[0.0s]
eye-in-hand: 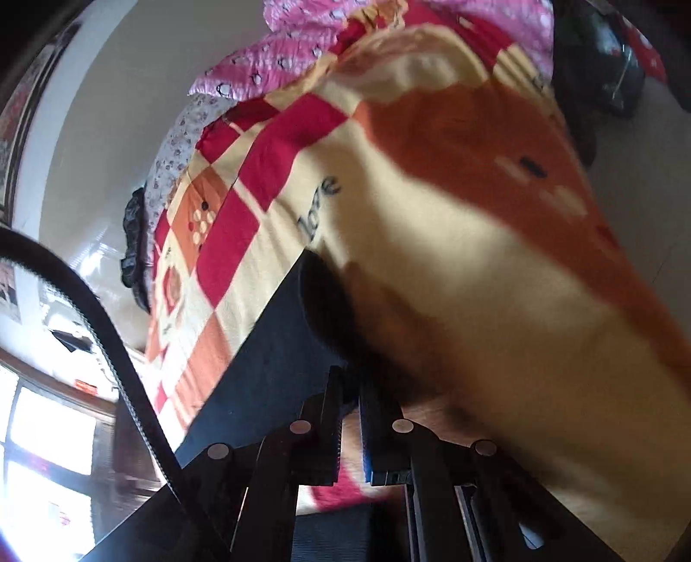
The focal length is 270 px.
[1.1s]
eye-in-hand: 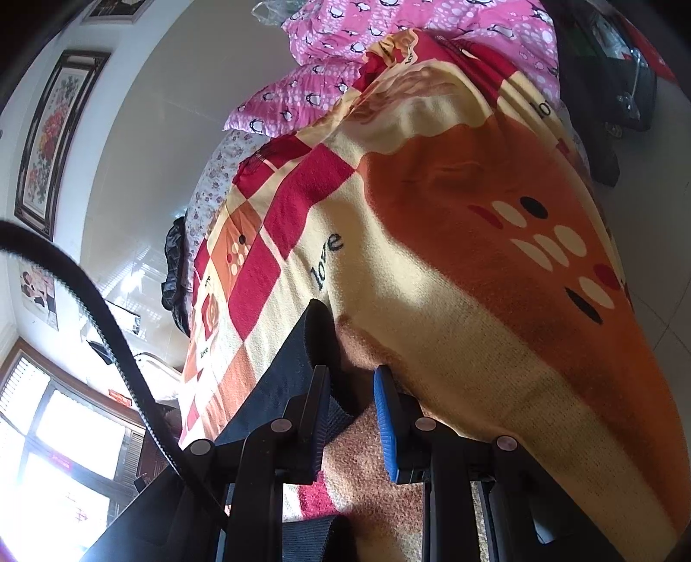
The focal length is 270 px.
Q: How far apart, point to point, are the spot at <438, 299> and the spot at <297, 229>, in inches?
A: around 7.6 inches
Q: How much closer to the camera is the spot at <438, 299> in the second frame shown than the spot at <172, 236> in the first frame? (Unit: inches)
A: 24.4 inches
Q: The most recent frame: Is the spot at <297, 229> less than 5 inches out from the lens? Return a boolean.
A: false
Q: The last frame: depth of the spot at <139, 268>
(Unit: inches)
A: around 47.8 inches
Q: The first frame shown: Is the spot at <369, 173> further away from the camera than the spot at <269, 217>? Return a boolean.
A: false
